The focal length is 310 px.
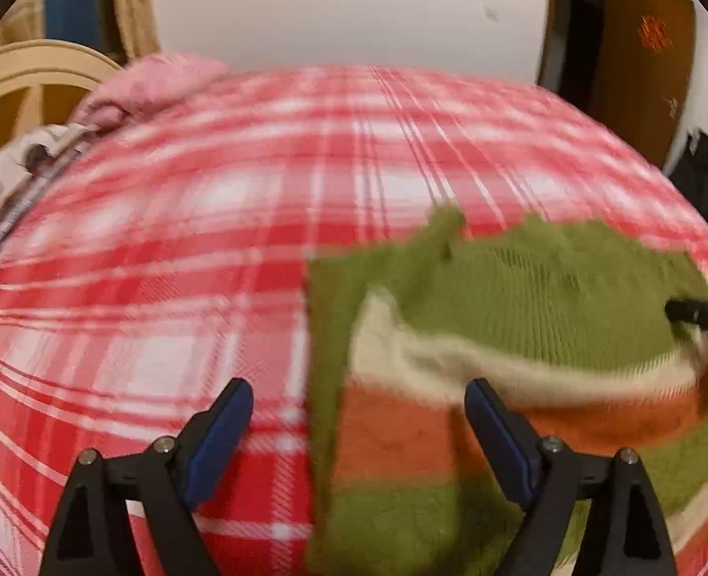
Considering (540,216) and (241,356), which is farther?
(540,216)

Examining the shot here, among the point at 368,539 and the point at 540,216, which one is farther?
the point at 540,216

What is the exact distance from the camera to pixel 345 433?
0.098 meters

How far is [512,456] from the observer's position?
67mm

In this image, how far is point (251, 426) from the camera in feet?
0.400

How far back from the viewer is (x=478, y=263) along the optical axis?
19.1 cm

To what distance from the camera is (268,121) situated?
39.4 cm

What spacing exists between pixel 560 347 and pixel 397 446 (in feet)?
0.378

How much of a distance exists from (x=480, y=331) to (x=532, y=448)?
9.2 centimetres

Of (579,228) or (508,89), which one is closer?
(579,228)

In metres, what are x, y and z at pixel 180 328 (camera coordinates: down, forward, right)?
(0.023, 0.157, -0.103)

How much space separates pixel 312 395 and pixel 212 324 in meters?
0.080

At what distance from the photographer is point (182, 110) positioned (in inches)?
21.39

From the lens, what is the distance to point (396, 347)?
12.5cm

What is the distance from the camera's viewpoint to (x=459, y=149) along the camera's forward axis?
1.089 feet

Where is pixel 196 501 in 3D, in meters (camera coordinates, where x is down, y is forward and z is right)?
(0.055, 0.056, -0.042)

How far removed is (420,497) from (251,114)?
0.542m
